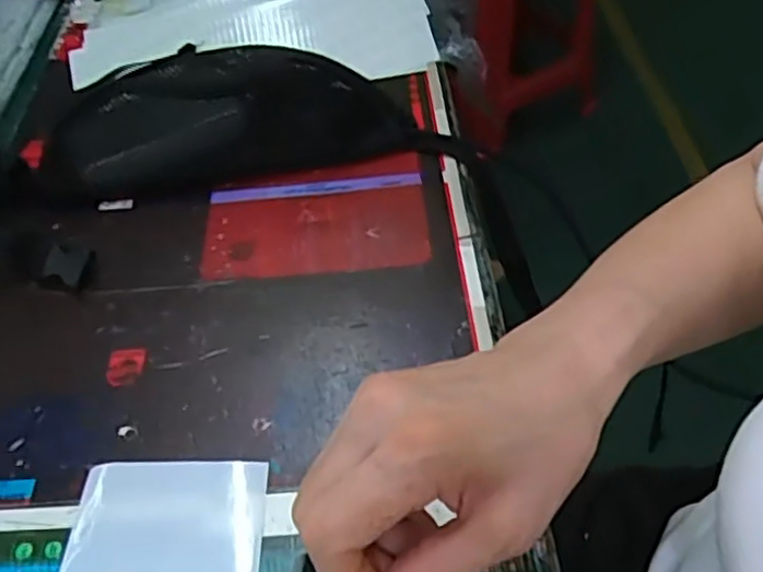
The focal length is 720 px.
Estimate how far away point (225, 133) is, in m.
0.557
